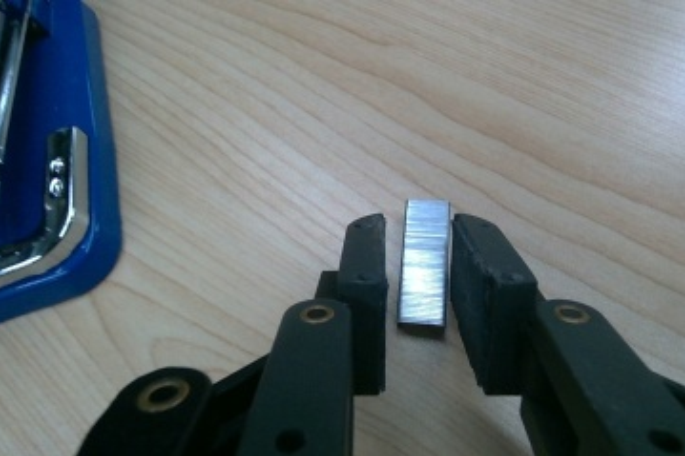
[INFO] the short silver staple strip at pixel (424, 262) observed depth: 95 mm
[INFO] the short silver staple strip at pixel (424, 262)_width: 11 mm
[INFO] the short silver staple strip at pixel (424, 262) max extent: 30 mm
